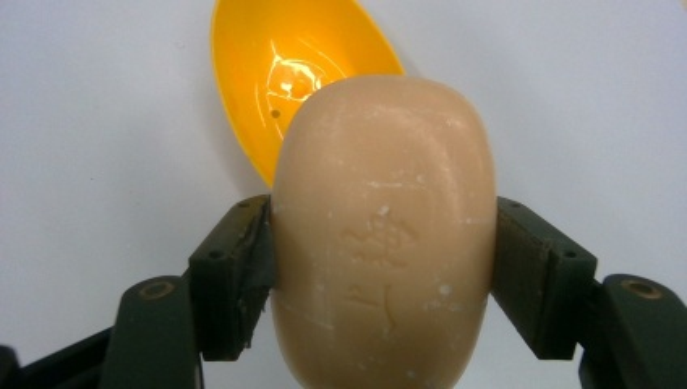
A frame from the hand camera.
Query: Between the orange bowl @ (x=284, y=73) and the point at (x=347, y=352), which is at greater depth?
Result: the orange bowl @ (x=284, y=73)
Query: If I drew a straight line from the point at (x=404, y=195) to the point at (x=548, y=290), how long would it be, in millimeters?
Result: 34 millimetres
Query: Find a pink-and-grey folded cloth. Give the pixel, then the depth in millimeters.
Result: pink-and-grey folded cloth not visible
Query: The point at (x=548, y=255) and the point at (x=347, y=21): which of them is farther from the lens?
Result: the point at (x=347, y=21)
